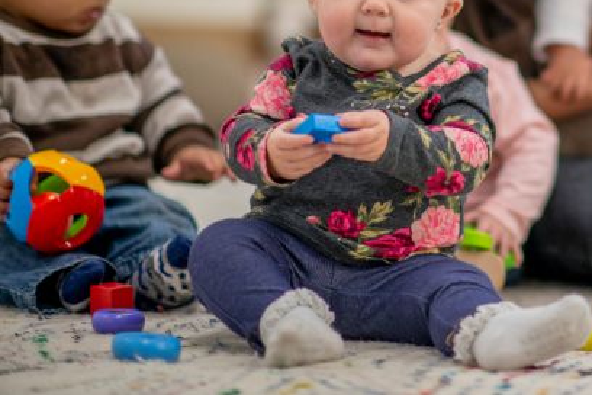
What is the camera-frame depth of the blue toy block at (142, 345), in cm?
242.9
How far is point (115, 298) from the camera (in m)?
2.624
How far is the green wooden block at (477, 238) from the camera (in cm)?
272.9
